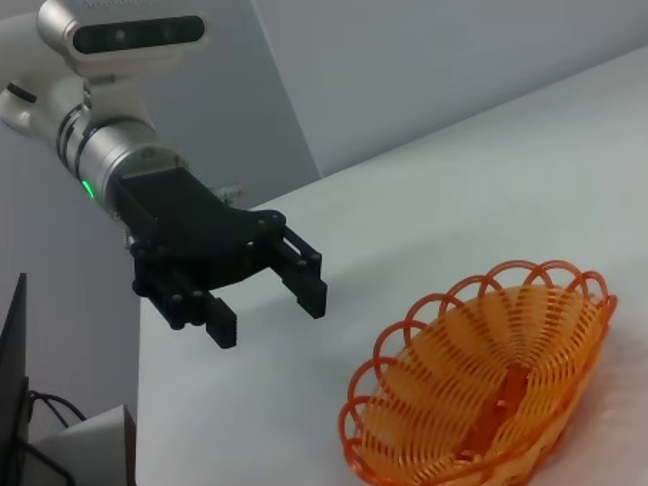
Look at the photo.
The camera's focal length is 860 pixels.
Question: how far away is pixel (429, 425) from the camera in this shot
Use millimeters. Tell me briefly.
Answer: Looking through the camera, pixel (429, 425) is about 475 mm away.

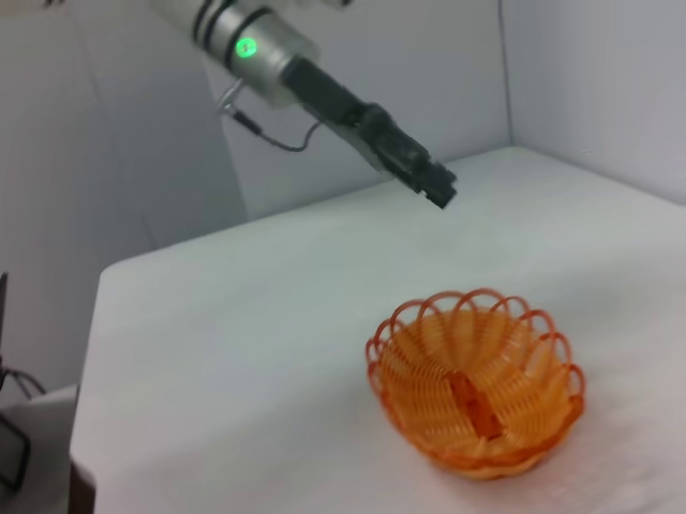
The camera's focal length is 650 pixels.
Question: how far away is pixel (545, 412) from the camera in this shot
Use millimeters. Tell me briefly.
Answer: Looking through the camera, pixel (545, 412) is about 397 mm away.

